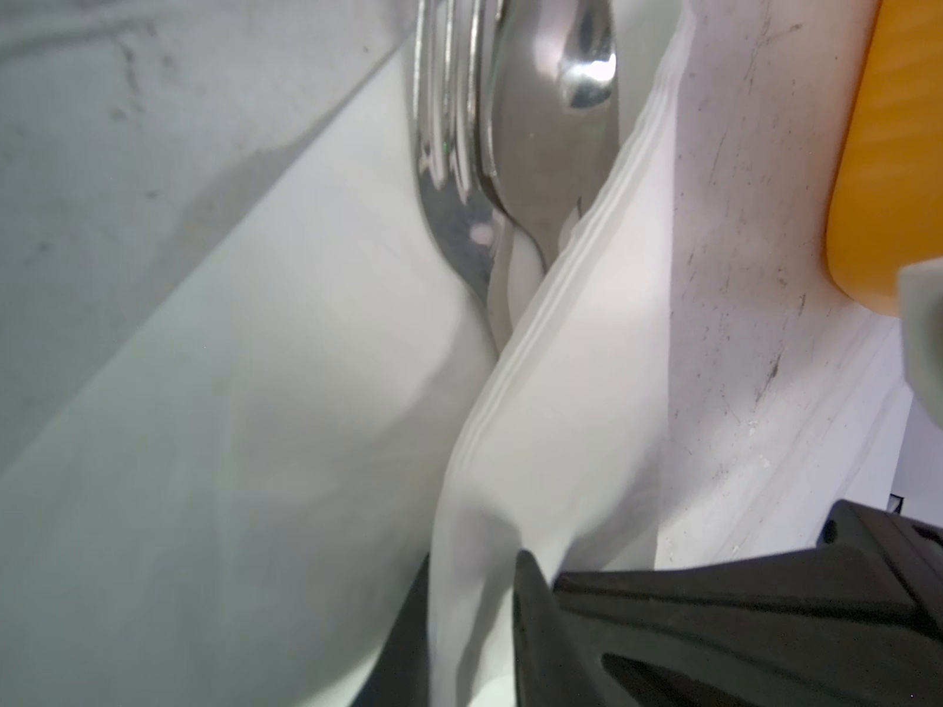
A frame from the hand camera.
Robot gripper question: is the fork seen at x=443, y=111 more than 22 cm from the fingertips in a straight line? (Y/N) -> N.
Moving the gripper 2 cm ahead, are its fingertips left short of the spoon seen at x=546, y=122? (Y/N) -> Y.
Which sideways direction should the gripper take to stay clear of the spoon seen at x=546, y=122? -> left
